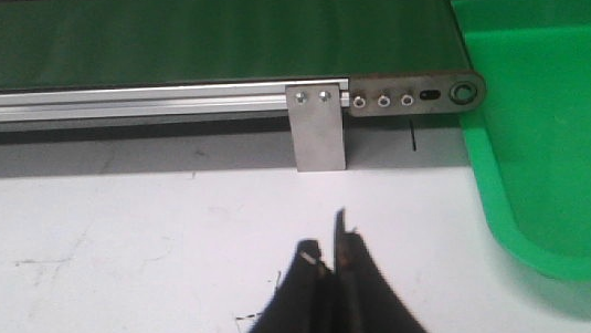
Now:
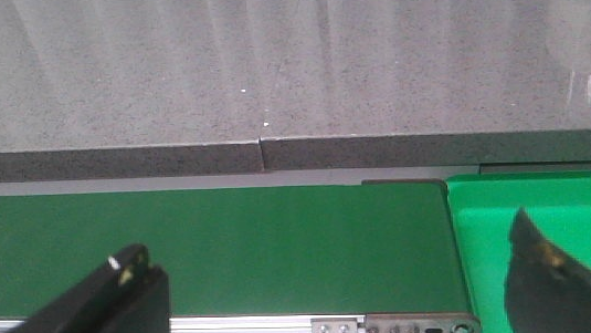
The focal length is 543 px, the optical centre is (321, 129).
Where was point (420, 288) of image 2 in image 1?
[414, 56]
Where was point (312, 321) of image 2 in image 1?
[286, 87]
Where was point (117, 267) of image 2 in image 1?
on the gripper
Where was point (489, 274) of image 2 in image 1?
[495, 82]
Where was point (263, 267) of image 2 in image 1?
[232, 47]
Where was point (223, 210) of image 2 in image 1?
[189, 8]
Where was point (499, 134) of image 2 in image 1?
out of view
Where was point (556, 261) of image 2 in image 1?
on the gripper
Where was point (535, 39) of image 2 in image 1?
out of view
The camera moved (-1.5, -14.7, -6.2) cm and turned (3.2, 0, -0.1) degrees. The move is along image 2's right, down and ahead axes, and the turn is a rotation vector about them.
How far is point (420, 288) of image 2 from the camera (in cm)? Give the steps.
Same point in image 1: (414, 56)
Lens distortion: small
Without the rotation = (414, 56) rotated by (-3.2, 0, 0.1) degrees = (414, 87)
Shift in y = 87 - 288 = -201 px
Pixels from centre = 87 - 129 = -42 px
Depth = (focal length * move down - pixels from centre * move ahead) / shift = (543 * (-14.7) - (-42) * (-6.2)) / (-201) = (-7982.1 - 260.4) / (-201) = -8242.5 / (-201) = 41.0 cm
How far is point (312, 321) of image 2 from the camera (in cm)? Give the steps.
Same point in image 1: (286, 87)
Lens distortion: small
Without the rotation = (286, 87) rotated by (-3.2, 0, 0.1) degrees = (286, 117)
Shift in y = 117 - 321 = -204 px
Pixels from centre = 117 - 129 = -12 px
Depth = (focal length * move down - pixels from centre * move ahead) / shift = (543 * (-14.7) - (-12) * (-6.2)) / (-204) = (-7982.1 - 74.4) / (-204) = -8056.5 / (-204) = 39.5 cm
